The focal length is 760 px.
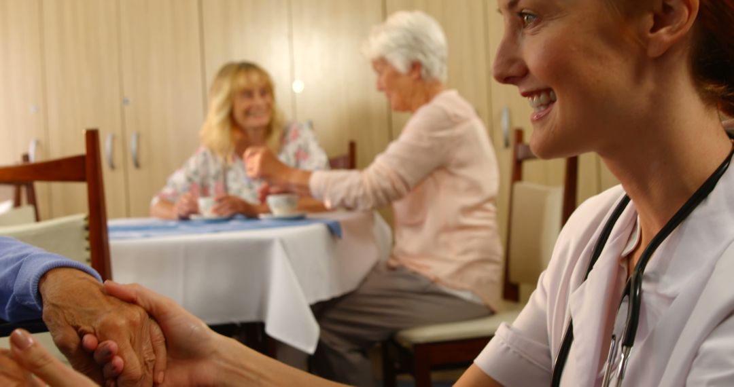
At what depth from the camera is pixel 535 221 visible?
2492 mm

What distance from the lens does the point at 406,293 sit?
7.57 ft

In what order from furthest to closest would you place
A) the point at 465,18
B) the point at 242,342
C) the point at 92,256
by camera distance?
the point at 465,18 > the point at 242,342 > the point at 92,256

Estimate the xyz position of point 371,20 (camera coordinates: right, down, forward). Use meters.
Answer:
(0.02, -0.86, 3.77)

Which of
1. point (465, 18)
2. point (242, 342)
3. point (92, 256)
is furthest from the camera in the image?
point (465, 18)

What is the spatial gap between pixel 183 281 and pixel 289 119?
79.3 inches

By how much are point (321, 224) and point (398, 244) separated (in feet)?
1.34

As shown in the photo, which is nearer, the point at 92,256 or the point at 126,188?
the point at 92,256

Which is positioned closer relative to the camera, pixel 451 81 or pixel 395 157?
pixel 395 157

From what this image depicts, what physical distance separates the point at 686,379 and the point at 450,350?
150 cm

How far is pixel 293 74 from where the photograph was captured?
3.85 meters

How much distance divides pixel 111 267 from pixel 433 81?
50.0 inches

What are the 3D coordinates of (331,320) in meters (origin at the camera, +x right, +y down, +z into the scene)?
(-0.11, 0.39, 2.36)

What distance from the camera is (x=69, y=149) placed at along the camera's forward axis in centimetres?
411

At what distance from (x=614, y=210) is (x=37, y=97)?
388 cm

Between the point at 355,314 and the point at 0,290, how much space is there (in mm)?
1507

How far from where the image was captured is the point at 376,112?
3.77m

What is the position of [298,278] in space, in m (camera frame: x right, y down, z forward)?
(-0.18, 0.22, 2.01)

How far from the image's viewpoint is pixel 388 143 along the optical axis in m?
3.74

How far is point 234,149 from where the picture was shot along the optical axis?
3.20 meters

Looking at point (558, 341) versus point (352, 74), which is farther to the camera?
point (352, 74)

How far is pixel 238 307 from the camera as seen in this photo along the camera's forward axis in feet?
6.35

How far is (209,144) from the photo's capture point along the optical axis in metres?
3.20
